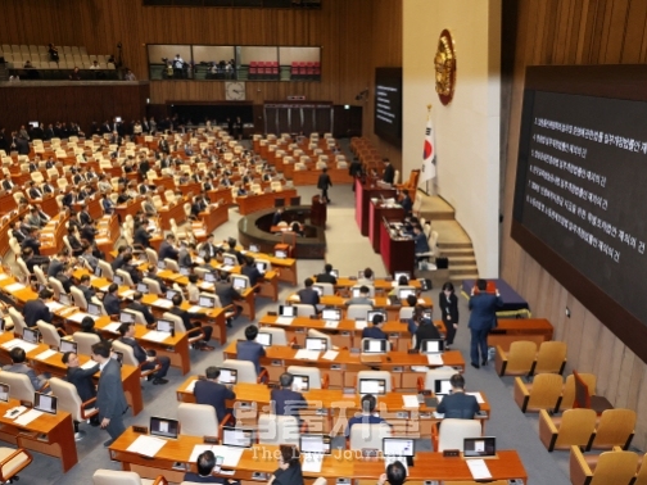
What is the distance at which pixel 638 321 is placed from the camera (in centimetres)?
716

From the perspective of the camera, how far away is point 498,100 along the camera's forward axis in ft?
43.3

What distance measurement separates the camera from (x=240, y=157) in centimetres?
2788

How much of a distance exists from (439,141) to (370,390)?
39.6 feet

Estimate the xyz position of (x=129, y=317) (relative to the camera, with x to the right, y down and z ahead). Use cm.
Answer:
(-336, 130, 1036)

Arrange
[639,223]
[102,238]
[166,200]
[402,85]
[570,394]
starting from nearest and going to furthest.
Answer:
1. [639,223]
2. [570,394]
3. [102,238]
4. [166,200]
5. [402,85]

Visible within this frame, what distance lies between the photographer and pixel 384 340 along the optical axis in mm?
9406

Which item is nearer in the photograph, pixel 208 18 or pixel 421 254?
pixel 421 254

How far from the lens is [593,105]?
8.30m

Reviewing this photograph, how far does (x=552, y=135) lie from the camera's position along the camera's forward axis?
976 cm

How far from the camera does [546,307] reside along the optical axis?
11.2 meters

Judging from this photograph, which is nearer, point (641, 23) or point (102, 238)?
point (641, 23)

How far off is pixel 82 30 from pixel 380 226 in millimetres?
25360

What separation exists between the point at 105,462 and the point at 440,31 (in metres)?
15.0

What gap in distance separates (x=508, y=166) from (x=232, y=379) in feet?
26.0

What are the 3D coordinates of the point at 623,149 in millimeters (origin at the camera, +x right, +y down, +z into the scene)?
(3791, -1177, 7514)

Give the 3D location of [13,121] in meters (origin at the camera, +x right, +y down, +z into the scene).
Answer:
(-14.60, -5.71, 28.24)

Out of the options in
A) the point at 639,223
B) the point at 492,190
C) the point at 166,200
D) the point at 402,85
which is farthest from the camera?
the point at 402,85

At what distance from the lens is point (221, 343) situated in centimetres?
1134

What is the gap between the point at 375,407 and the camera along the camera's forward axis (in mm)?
7307

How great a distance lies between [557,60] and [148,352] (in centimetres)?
874

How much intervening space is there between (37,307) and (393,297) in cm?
649

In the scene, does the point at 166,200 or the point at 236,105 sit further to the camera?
the point at 236,105
